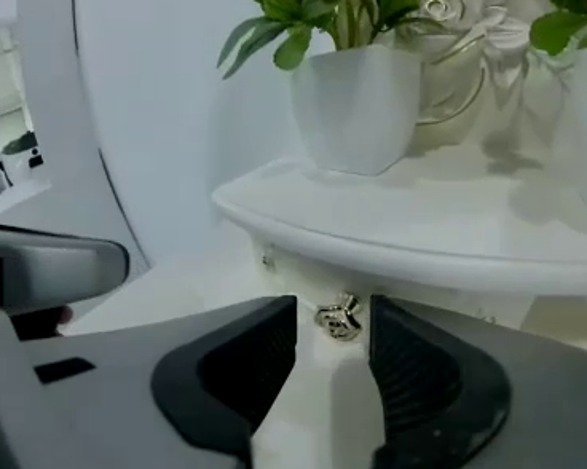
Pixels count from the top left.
<question>Nearer to camera: the raised shelf located at (493, 232), or pixel (291, 212)?</question>
<answer>The raised shelf located at (493, 232).</answer>
<question>i need the depth for pixel (232, 106)</question>
<answer>28.9 centimetres.</answer>
<question>What's the camera depth reading for pixel (538, 273)?</question>
<answer>5.4 centimetres.</answer>
<question>Any idea how far pixel (334, 55) is from the raised shelf located at (493, 232)?</question>
<answer>10.2 centimetres.</answer>
<question>From the camera's point of view, which is nearer: pixel (329, 47) or pixel (334, 55)?</question>
<answer>Pixel (334, 55).</answer>
<question>How far is pixel (232, 106) located from pixel (193, 94)?</question>
<answer>9.1 centimetres.</answer>
<question>Which is closer to the camera if you compare pixel (366, 102) and pixel (193, 94)?</question>
<answer>Pixel (366, 102).</answer>
<question>How far would I have to move to get from pixel (366, 102) to pixel (538, 273) in a straight line?</question>
<answer>9.7 centimetres.</answer>
